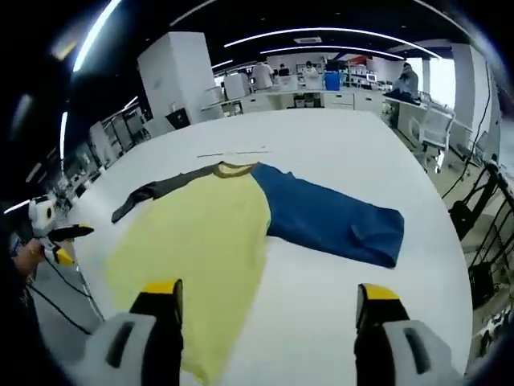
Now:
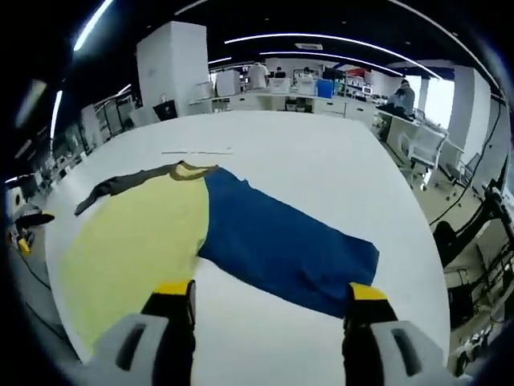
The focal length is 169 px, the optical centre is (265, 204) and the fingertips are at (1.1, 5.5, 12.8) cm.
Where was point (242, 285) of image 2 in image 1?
[309, 252]
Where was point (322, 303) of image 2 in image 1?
[369, 256]
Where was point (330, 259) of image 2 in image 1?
[369, 225]
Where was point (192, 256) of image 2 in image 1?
[262, 236]
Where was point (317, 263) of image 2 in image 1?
[360, 229]
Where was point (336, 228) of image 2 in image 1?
[369, 203]
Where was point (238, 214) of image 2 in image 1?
[292, 199]
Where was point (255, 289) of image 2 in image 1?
[320, 253]
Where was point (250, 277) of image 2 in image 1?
[314, 244]
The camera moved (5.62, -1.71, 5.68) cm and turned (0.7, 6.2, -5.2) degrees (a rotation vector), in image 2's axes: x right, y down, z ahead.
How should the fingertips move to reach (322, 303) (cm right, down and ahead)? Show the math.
In image 1: (369, 256)
Lens distortion: too large to triangulate
Estimated depth ~ 14.9 cm
Right of the camera ~ 6.0 cm
Down from the camera ~ 10.4 cm
Offset = (right, down, depth) - fingertips = (6.0, 10.4, 14.9) - (1.1, 5.5, 12.8) = (4.9, 4.9, 2.1) cm
Between the fingers? no
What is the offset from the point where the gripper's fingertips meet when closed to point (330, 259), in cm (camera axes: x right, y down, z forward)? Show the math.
In image 1: (369, 225)
Lens distortion: significant, but it mostly cancels in the depth
With the camera's turn undone = (369, 225) rotated by (-0.7, -6.2, 5.2) degrees = (343, 234)
Shift in y = 234 - 259 = -25 px
Pixels from centre = 234 - 204 = 30 px
Depth = (focal length * move down - pixels from centre * move ahead) / shift = (169 * (-1.71) - 30 * 5.68) / (-25) = (-288.99 - 170.4) / (-25) = -459.39 / (-25) = 18.4 cm
Right of the camera ~ 7.7 cm
Down from the camera ~ 6.5 cm
Offset = (right, down, depth) - fingertips = (7.7, 6.5, 18.4) - (1.1, 5.5, 12.8) = (6.6, 1.0, 5.6) cm
Between the fingers? no
